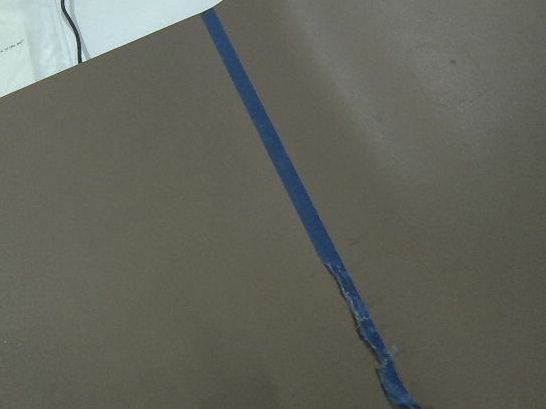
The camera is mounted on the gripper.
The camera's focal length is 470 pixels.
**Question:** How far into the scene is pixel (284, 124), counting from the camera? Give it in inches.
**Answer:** The depth is 11.3in.

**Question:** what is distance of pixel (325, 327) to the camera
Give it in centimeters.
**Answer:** It's 24.0cm away.

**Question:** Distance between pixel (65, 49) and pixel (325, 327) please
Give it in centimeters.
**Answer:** approx 38.8cm

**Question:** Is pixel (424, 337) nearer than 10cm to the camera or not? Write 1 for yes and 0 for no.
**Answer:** 0

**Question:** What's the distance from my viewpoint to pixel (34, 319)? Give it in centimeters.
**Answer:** I'd estimate 26.1cm.

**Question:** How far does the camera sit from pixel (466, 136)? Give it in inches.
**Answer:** The camera is 10.7in from pixel (466, 136).

